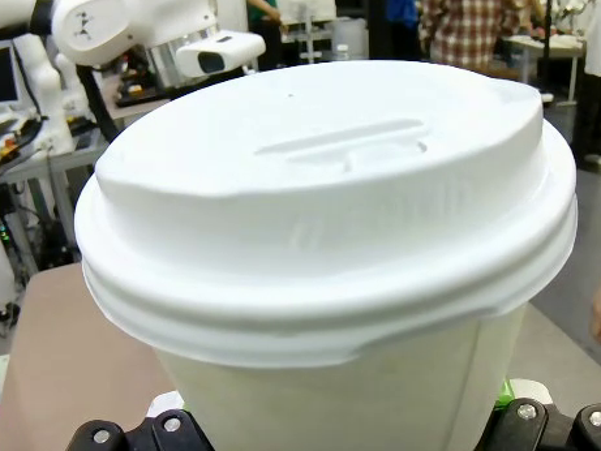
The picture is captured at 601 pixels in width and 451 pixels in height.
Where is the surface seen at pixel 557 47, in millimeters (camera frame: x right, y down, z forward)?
(2056, -1441, 3256)

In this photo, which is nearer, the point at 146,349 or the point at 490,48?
the point at 146,349

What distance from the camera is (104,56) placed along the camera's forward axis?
43.6 centimetres

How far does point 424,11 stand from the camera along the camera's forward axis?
2.297 metres

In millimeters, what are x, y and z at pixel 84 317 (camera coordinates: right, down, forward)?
(-370, 156, 745)

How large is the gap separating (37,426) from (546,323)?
75.72 inches

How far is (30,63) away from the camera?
5.793ft

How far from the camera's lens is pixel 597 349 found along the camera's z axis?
165.4 cm

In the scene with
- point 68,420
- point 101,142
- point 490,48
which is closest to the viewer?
point 68,420

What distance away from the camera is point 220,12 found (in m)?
6.009

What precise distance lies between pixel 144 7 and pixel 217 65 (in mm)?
98

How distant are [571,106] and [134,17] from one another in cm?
542.9

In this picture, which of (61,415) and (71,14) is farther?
(61,415)

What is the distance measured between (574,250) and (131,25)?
252.7 cm

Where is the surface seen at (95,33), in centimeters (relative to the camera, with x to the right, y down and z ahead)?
(-20.2, -18.7, 41.1)

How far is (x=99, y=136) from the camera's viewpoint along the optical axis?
211.8 cm

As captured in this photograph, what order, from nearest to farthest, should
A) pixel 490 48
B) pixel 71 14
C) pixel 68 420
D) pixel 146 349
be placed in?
pixel 71 14
pixel 68 420
pixel 146 349
pixel 490 48

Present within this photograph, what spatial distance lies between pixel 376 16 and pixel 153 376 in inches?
274.41

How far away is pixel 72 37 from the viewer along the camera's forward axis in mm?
422

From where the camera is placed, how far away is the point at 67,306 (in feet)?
2.529

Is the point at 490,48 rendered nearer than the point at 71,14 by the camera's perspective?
No

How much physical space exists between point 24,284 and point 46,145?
32.06 inches

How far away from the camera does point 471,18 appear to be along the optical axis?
217.8cm
